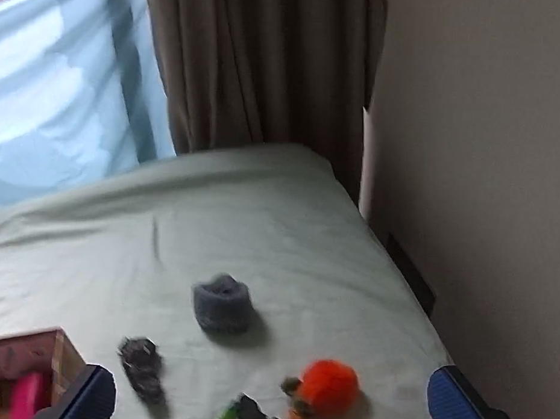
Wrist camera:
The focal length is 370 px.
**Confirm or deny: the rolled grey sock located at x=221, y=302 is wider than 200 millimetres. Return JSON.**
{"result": false}

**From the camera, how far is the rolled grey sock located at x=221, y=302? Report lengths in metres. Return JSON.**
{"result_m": 0.505}

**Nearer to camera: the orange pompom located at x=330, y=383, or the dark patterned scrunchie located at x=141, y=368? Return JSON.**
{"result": "orange pompom"}

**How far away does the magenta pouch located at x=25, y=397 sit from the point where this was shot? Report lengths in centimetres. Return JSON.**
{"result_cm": 41.2}

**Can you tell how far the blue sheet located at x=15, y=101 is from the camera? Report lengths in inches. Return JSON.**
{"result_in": 34.8}

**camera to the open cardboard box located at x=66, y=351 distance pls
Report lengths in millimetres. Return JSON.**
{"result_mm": 434}

